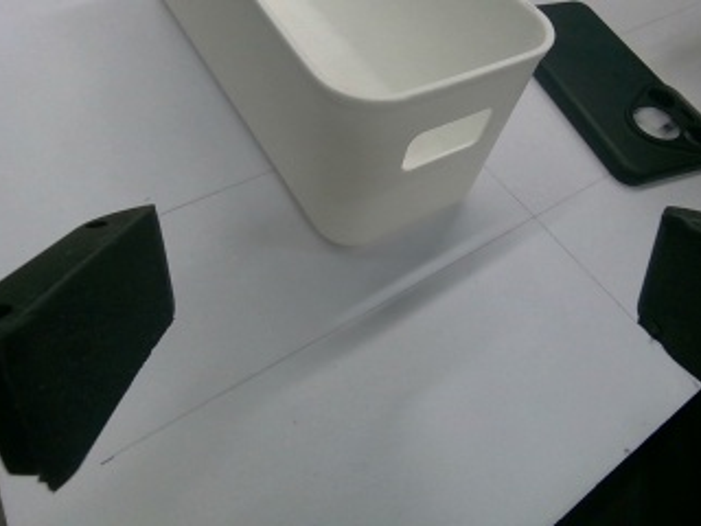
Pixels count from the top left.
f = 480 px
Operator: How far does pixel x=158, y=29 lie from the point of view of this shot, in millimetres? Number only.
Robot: 301
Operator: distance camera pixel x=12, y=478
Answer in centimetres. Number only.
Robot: 15.9
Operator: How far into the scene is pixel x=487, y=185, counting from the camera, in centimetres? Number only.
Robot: 25.3
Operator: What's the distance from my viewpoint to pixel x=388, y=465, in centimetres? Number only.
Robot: 17.4
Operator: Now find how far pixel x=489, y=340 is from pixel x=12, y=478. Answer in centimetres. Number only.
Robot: 18.1
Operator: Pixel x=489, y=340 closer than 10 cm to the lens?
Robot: No
